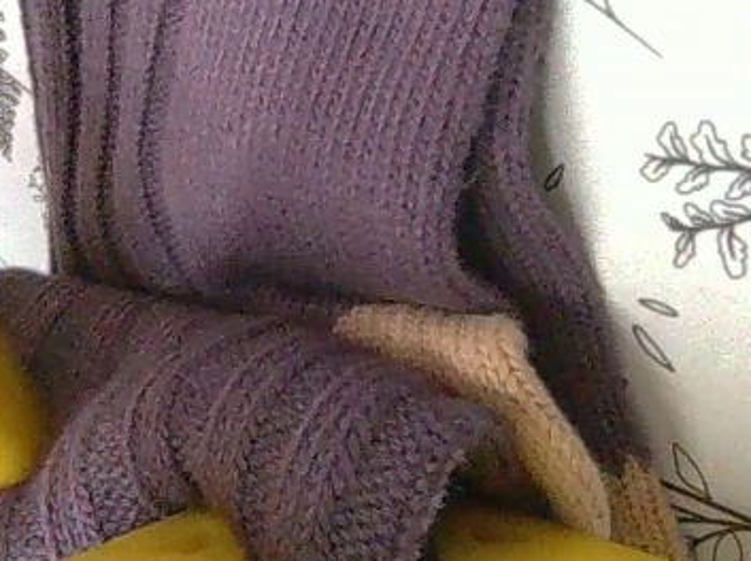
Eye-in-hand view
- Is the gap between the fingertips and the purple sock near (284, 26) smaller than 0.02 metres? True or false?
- false
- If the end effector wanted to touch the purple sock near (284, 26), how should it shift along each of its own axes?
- 0.006 metres to the left; 0.052 metres up; 0.022 metres forward
